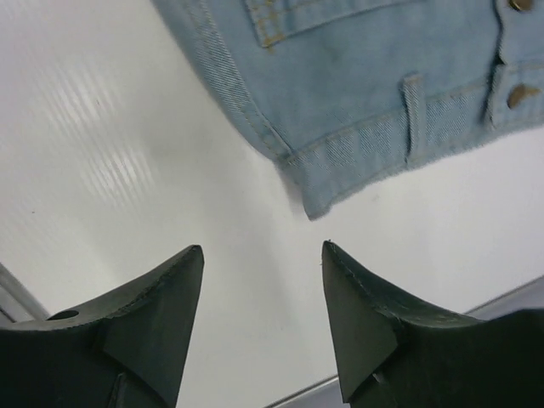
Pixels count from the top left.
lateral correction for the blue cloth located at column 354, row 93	right
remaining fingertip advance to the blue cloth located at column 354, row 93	97 mm
